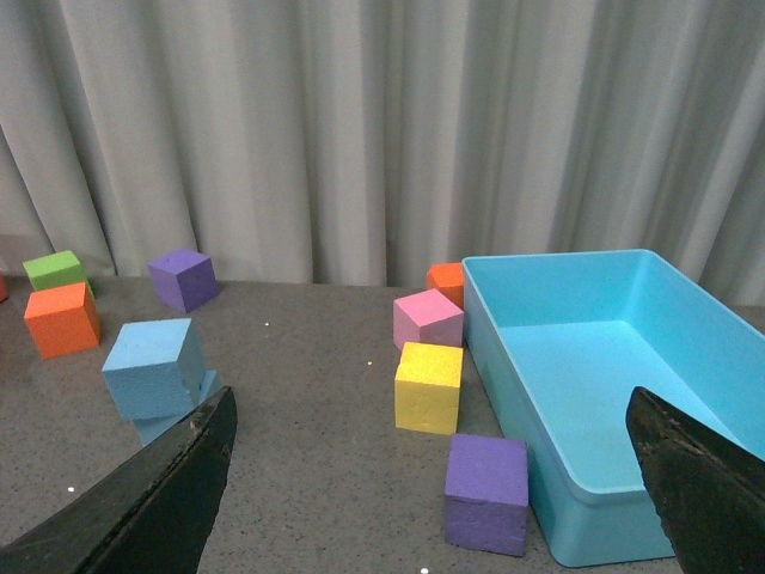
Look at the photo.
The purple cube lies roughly 0.27 meters from the fingertips.
